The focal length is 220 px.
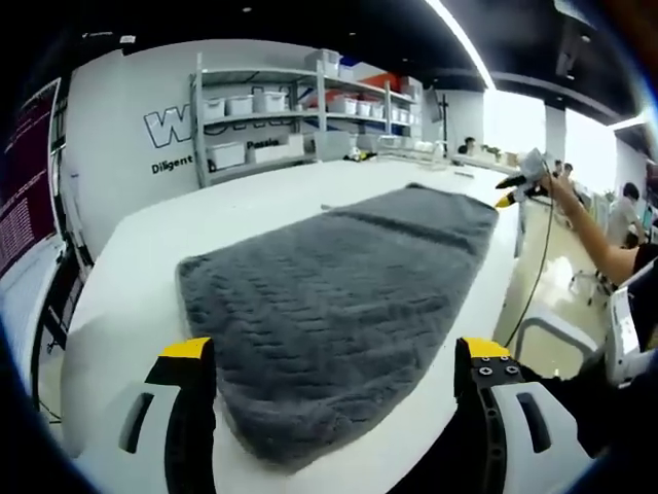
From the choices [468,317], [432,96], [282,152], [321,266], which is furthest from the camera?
[282,152]

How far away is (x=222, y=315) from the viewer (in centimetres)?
20.9

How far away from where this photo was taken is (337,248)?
0.334m

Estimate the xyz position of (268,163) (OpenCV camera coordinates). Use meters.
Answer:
(-0.757, -0.966, 2.335)

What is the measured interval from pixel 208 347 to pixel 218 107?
8.074ft

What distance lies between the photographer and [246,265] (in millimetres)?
296

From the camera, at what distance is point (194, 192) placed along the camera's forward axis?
0.868 m

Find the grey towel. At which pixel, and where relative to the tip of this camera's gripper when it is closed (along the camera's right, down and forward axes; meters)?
[340, 298], offset (0.010, 0.007, 0.111)

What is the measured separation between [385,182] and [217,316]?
71.3cm

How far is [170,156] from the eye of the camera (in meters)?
1.848

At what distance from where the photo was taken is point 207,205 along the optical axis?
634mm

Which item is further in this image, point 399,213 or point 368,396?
point 399,213

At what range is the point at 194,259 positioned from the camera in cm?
29.5

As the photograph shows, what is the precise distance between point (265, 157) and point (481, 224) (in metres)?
2.446

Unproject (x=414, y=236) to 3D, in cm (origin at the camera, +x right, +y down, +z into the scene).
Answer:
(14.1, -1.7, 36.3)

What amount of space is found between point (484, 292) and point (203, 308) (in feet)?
1.155

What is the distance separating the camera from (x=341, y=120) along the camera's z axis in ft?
11.258

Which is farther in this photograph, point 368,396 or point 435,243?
point 435,243
